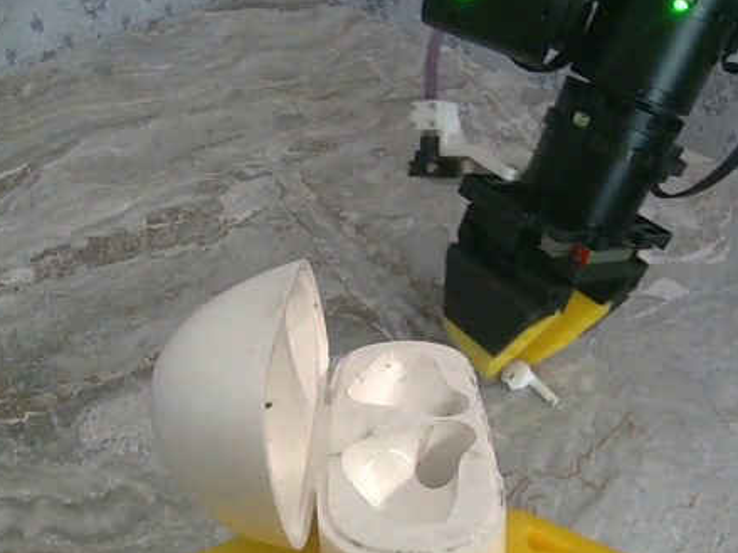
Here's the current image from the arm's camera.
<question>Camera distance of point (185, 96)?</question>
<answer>53.9 centimeters</answer>
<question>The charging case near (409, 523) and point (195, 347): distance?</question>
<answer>2.9 centimeters</answer>
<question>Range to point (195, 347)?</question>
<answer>6.8 centimeters</answer>
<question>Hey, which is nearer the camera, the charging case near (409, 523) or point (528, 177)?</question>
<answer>the charging case near (409, 523)</answer>
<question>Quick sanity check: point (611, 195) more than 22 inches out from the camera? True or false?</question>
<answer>false</answer>
